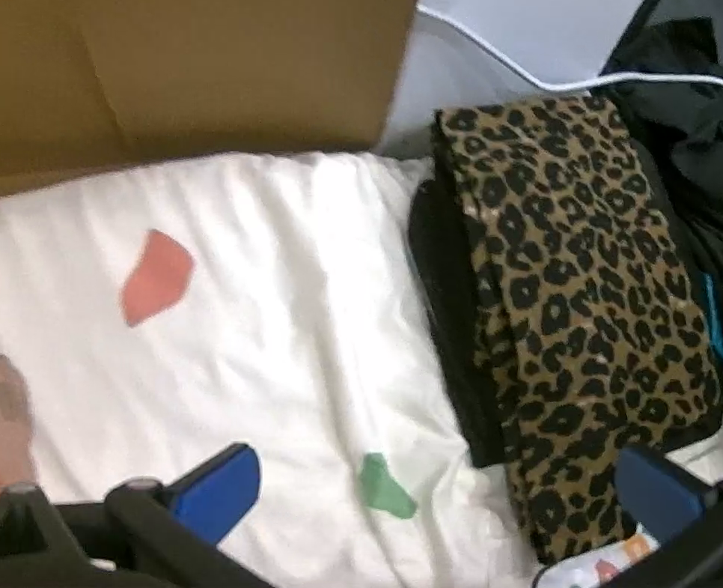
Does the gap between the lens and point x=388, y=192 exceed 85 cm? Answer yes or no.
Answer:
No
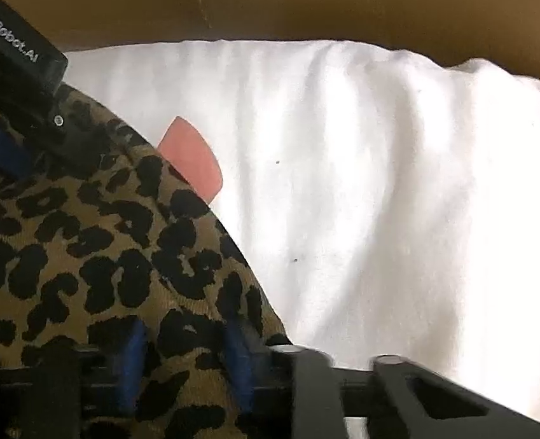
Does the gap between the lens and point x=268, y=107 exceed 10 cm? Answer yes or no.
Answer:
Yes
